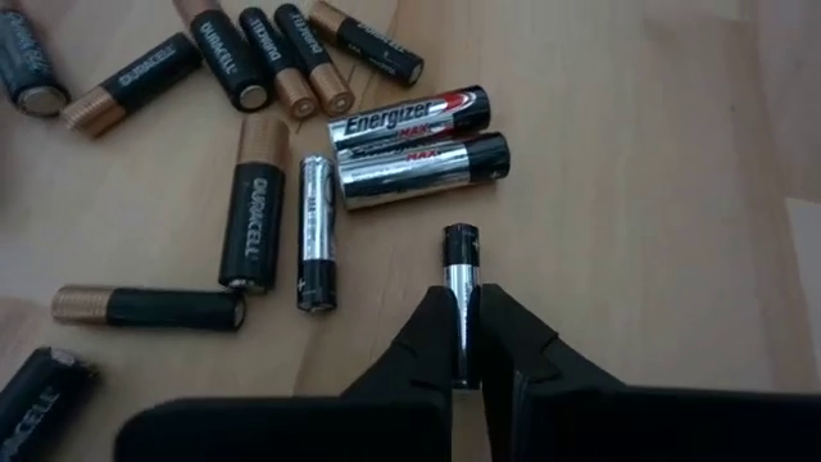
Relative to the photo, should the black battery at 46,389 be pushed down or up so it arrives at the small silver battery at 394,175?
up
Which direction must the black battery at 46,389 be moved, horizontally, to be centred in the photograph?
right
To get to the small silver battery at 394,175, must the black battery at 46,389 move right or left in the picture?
right
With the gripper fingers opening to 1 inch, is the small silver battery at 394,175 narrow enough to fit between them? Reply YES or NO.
YES
